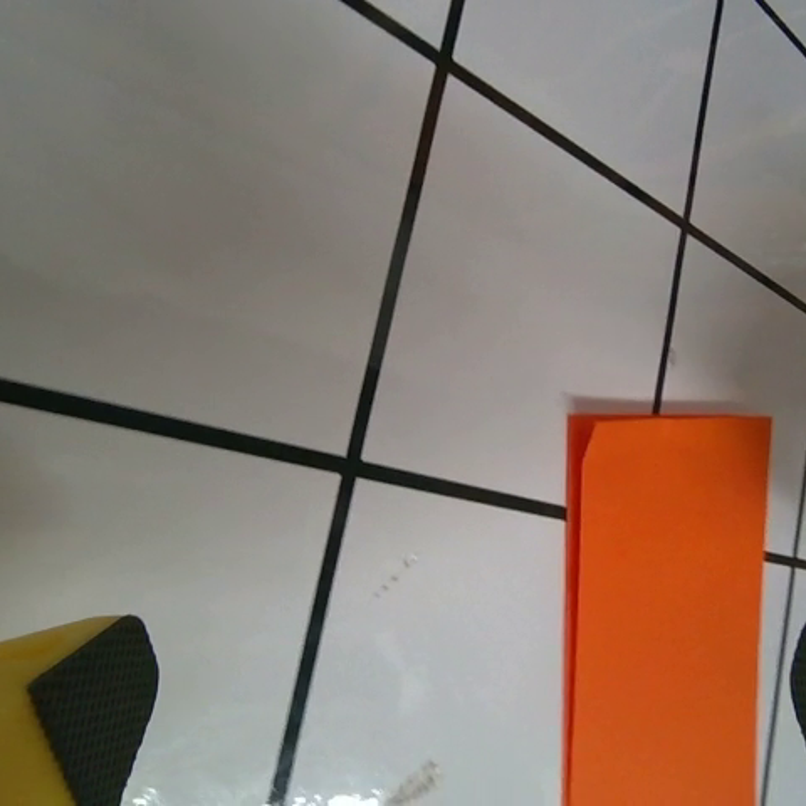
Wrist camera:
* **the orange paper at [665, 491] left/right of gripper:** Right
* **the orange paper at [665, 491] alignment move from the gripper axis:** 6 centimetres to the right, 5 centimetres down
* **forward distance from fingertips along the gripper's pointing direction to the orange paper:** 11 centimetres
